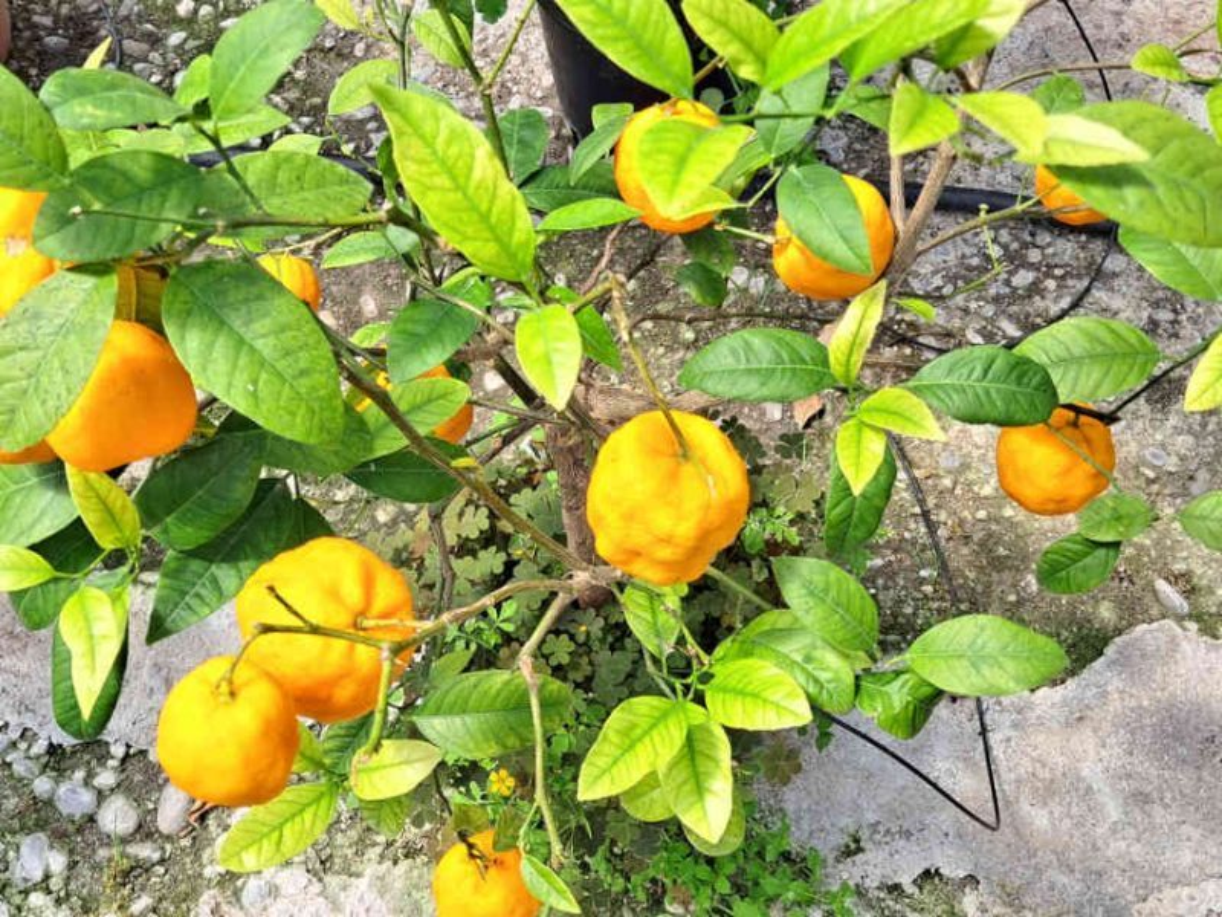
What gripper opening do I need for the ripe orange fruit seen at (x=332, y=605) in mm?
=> 70 mm
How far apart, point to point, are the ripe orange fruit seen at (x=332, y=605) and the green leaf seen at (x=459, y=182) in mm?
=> 189 mm
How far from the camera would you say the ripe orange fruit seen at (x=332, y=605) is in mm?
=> 698 mm
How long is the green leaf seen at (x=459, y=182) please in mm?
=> 85 mm
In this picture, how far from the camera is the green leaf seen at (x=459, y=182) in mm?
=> 612 mm
